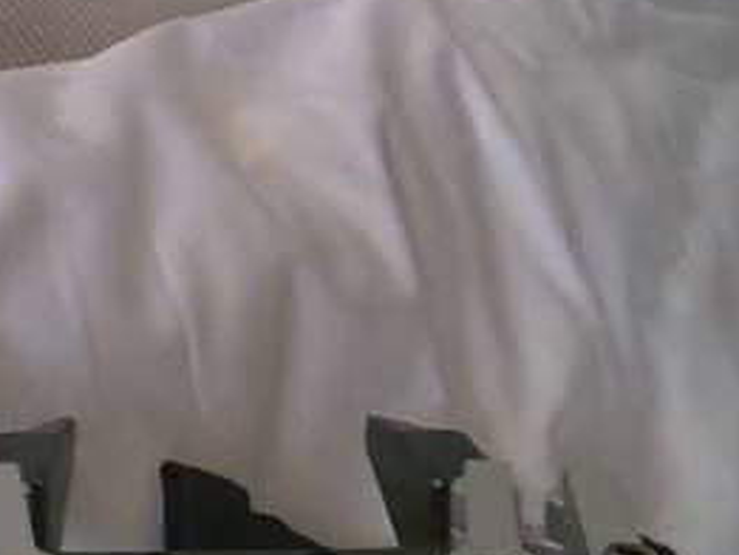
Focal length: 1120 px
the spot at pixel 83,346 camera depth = 240 millimetres
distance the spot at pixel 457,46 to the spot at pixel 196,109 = 212 millimetres
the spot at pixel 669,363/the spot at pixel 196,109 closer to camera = the spot at pixel 196,109
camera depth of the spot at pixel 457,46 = 562 millimetres
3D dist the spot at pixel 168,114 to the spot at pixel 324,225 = 60 millimetres
